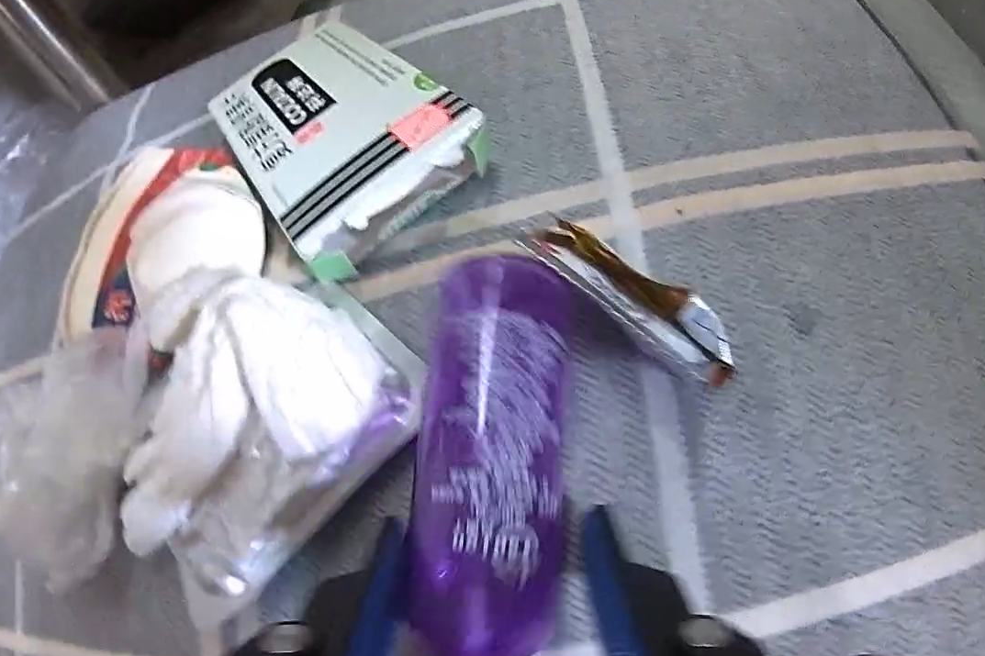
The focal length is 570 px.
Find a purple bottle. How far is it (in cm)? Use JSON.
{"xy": [488, 536], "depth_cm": 10.3}
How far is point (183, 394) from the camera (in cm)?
14.3
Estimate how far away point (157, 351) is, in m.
0.161
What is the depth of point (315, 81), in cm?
18.7
